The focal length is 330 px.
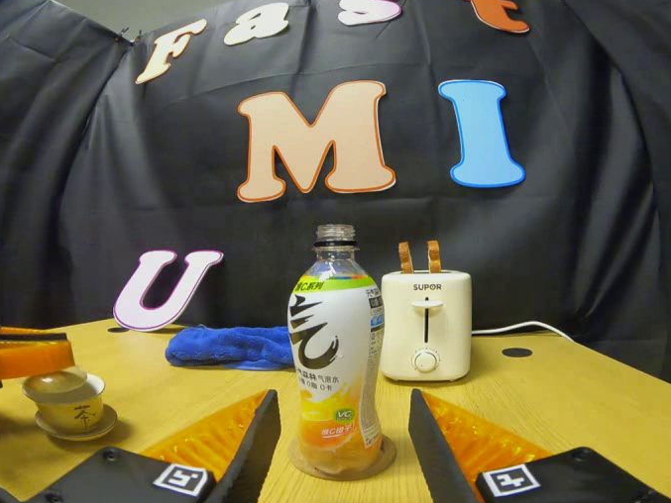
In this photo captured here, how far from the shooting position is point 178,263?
831 mm

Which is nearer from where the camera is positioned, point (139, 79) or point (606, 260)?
point (606, 260)

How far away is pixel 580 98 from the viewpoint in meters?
0.487

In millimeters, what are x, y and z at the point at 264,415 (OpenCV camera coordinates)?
(-33, 82, 122)

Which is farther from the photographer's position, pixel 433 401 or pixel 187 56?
pixel 187 56

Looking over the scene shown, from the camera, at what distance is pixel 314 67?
0.737 m

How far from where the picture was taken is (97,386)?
215 mm

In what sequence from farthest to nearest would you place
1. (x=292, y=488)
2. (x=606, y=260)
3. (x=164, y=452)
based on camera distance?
(x=606, y=260)
(x=292, y=488)
(x=164, y=452)

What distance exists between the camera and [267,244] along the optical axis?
0.754 metres

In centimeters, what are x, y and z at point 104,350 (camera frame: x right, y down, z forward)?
(-49.3, 23.0, 51.0)

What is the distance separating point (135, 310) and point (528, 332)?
3.255 feet

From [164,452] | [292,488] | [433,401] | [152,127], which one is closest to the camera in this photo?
[164,452]

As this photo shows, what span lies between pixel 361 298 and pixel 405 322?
24.0 centimetres

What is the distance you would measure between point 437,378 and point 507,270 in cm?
34.0

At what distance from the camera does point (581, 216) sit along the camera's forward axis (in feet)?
1.708

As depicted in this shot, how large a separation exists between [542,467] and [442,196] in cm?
64.6

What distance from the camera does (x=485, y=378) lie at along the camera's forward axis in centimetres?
38.9

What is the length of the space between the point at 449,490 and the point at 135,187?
1136 mm

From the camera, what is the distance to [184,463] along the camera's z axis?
7.7 cm

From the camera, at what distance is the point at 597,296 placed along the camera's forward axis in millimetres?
502

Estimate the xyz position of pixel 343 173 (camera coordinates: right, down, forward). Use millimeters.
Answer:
(17, -204, 716)

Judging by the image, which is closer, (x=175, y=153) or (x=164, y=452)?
(x=164, y=452)

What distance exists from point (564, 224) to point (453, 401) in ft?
1.587
